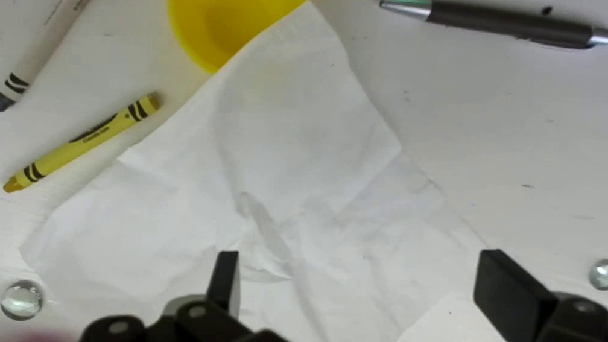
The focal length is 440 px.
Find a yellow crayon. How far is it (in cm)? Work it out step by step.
Location: (143, 107)
Edge pixels: (4, 190), (157, 100)
Span in pixels = sqrt((157 - 4)^2 + (190 - 100)^2) = 178 px
Real span ≈ 8.9 cm
Distance from the camera = focal length * real span / span in pixels = 440 * 8.9 / 178 = 22.0 cm
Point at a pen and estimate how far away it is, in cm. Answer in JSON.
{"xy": [543, 30], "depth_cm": 23.2}
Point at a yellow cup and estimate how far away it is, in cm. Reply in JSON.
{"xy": [218, 15], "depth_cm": 21.0}
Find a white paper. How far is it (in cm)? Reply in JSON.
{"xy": [272, 176], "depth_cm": 23.6}
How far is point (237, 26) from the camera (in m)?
0.215
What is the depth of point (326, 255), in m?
0.254
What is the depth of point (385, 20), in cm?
23.0
